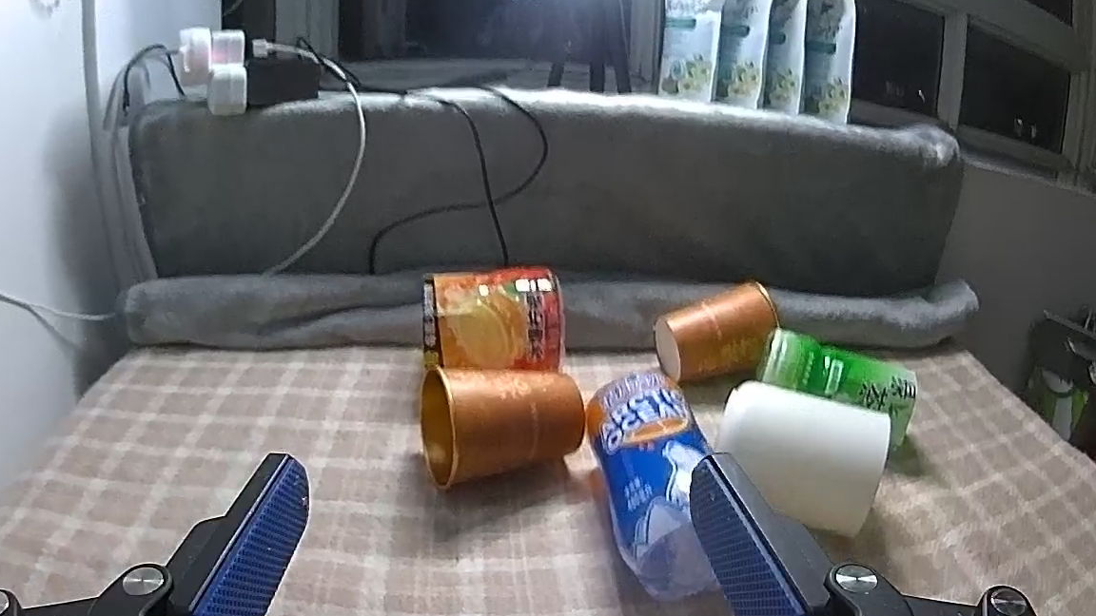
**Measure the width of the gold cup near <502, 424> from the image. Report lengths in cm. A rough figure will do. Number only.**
6

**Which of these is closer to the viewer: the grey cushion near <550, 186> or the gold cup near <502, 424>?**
gold cup

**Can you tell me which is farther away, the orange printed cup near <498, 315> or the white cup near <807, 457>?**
orange printed cup

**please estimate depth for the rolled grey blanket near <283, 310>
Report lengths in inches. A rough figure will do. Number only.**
18

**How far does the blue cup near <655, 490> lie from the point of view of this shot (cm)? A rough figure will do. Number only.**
24

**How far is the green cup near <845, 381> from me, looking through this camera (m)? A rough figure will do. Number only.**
0.33

